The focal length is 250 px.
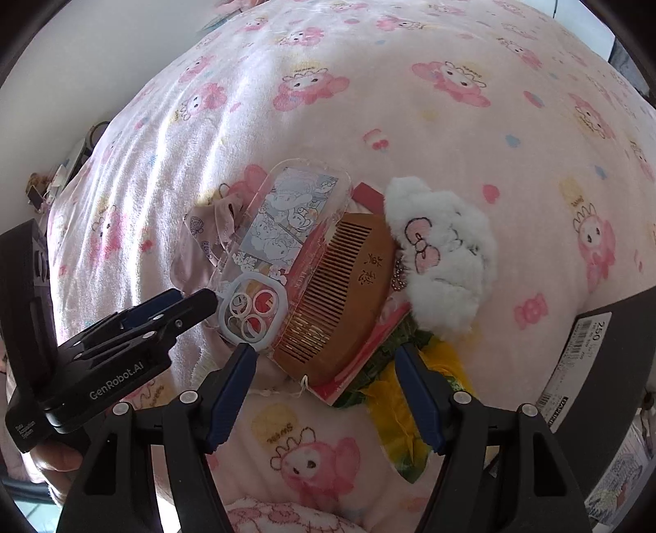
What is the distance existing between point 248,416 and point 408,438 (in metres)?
0.117

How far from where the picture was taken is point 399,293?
15.7 cm

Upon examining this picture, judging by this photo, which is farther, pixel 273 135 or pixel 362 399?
pixel 273 135

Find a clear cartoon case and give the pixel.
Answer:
(283,242)

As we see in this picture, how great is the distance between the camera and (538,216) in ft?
0.480

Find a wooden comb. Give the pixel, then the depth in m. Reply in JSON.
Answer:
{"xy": [340, 287], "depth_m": 0.163}

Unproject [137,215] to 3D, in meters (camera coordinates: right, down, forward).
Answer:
(-0.210, -0.075, 0.222)

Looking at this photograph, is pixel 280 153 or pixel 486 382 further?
pixel 280 153

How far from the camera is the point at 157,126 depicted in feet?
0.836

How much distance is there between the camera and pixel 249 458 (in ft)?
0.523

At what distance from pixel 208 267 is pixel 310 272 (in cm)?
9.3

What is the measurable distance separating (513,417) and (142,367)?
15.7 centimetres

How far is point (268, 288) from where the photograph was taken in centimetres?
17.1

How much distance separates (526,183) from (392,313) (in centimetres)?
16.4

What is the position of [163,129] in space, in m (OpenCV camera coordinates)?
(-0.221, -0.208, 0.249)

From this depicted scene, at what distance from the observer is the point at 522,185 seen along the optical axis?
0.153 m

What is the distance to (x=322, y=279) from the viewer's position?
0.552ft

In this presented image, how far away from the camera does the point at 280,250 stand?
0.183 meters

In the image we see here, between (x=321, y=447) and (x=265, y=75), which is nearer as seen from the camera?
(x=321, y=447)
